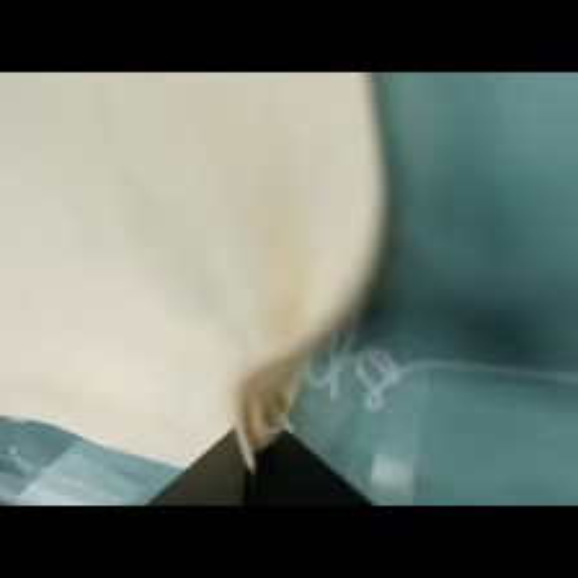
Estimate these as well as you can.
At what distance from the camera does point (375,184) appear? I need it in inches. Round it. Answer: About 5 in
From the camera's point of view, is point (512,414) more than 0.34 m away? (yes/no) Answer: No
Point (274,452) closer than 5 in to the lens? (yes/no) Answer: No
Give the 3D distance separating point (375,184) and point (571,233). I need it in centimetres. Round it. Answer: About 4 cm
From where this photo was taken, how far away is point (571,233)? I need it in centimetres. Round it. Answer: About 12 cm
